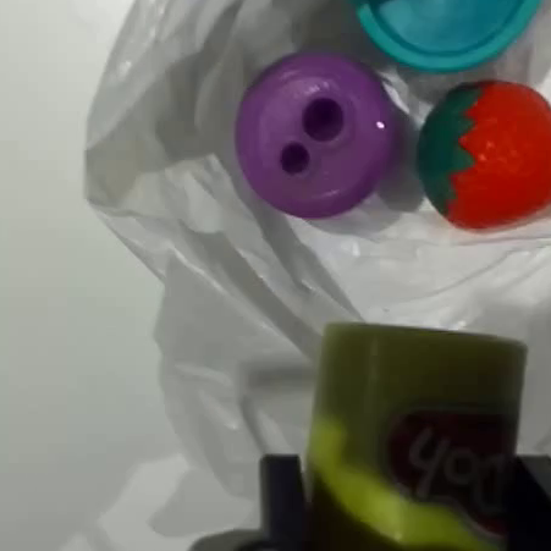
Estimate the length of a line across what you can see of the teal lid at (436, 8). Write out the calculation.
Real span ~ 4.6 cm
Edges: (356, 8), (536, 8)
Apparent span = 536 - 356 = 180 px
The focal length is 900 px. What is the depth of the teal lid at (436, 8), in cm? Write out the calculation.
Distance = focal length * real span / apparent span = 900 * 4.6 / 180 = 23.0 cm
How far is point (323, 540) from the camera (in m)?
0.167
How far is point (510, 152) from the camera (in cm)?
25.4
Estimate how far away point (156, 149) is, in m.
0.249
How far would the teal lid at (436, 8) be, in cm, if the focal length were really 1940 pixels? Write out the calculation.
Distance = focal length * real span / apparent span = 1940 * 4.6 / 180 = 49.6 cm
